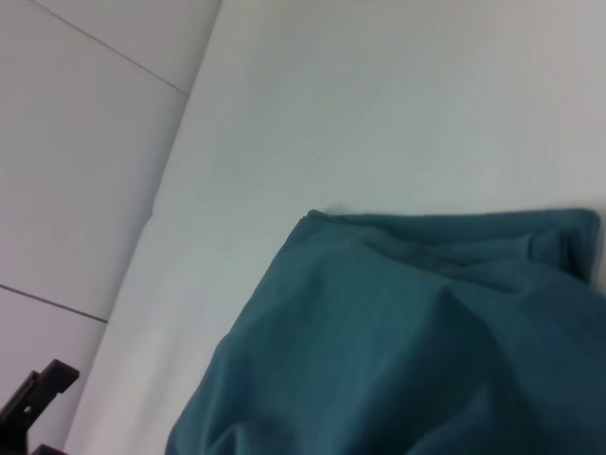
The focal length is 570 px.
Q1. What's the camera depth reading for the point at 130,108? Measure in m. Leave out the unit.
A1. 0.884

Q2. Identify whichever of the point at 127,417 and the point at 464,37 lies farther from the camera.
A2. point at 127,417

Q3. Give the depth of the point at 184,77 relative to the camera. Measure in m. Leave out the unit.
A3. 0.951

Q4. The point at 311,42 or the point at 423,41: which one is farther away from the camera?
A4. point at 311,42

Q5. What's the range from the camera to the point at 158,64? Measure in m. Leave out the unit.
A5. 0.924

